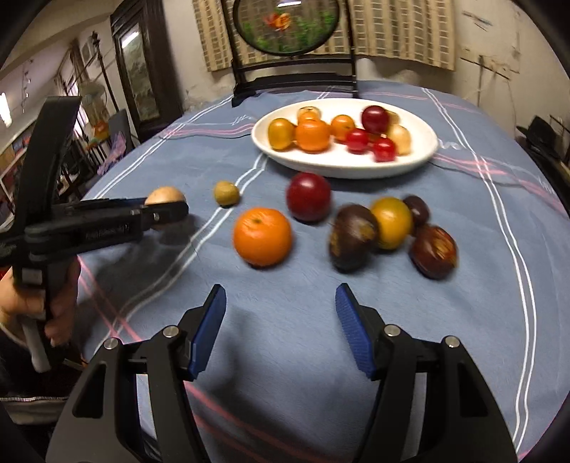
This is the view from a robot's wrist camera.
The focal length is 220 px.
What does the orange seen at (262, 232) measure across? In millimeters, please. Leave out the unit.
42
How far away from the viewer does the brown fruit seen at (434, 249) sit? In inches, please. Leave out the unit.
4.9
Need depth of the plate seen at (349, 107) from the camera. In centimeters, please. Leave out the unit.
33.6
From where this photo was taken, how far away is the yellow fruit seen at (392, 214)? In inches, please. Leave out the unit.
5.4
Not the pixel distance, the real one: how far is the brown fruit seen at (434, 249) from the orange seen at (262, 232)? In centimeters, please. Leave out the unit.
12.1
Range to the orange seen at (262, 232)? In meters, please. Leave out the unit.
0.147
